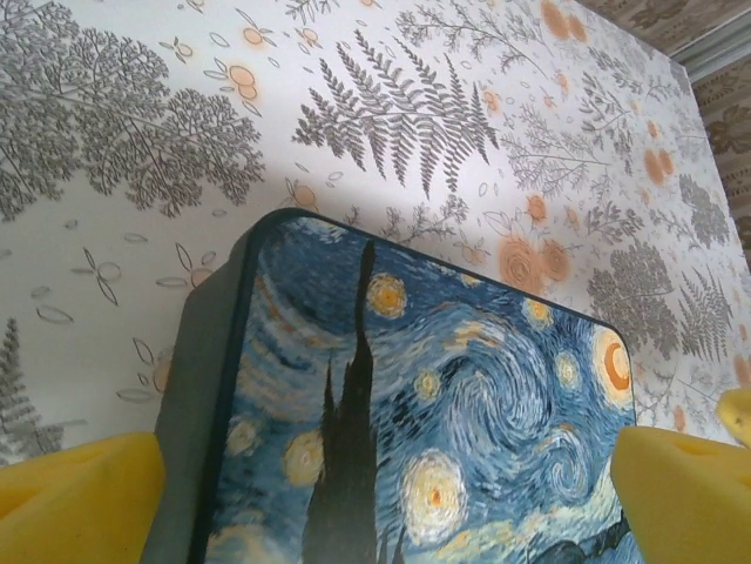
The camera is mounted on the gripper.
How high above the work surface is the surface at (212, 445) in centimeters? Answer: 7.5 cm
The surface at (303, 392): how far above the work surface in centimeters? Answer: 7.4 cm
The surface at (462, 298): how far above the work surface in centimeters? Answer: 7.5 cm
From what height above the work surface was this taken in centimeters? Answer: 17.4 cm
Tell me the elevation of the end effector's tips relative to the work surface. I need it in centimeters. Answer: 9.4 cm
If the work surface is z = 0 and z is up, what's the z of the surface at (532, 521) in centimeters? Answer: 7.5 cm
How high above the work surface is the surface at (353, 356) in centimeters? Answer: 7.4 cm
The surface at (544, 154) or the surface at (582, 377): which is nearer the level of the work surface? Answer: the surface at (544, 154)
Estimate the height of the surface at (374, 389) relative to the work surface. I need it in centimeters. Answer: 7.5 cm
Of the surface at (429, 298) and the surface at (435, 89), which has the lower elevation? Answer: the surface at (435, 89)
